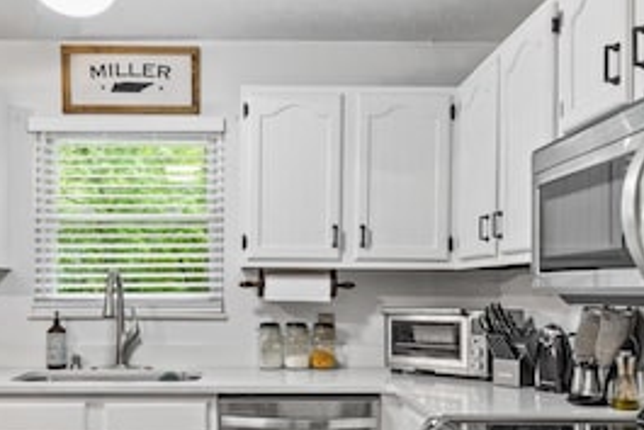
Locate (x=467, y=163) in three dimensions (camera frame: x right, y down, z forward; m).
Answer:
(0.57, -0.19, 3.32)

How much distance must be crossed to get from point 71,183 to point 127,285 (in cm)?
54

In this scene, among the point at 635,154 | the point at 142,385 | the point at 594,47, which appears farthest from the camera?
the point at 142,385

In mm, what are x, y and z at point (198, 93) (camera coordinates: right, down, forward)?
(-576, -550, 3811)

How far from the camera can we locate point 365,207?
11.5 feet

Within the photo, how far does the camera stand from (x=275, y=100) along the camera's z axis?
138 inches

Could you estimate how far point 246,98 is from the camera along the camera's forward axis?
351 centimetres

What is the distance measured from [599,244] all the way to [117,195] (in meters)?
2.39

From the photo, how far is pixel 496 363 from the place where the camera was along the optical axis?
3078 mm

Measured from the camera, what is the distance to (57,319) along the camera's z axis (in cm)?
356

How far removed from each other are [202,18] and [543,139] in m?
1.61

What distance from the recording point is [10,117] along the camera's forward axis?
372 cm

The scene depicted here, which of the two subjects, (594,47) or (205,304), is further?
(205,304)

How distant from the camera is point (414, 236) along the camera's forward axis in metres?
3.51

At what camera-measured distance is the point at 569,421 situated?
2267 millimetres

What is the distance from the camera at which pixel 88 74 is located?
377cm

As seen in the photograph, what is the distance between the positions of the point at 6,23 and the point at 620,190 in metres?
2.71

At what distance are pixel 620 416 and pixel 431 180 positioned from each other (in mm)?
1432

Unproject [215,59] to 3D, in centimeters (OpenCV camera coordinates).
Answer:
(-50, -70, 383)

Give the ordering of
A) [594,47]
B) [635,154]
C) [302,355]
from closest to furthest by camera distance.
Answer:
[635,154] → [594,47] → [302,355]

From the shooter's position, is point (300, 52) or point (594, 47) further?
point (300, 52)

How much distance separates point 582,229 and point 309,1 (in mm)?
1691
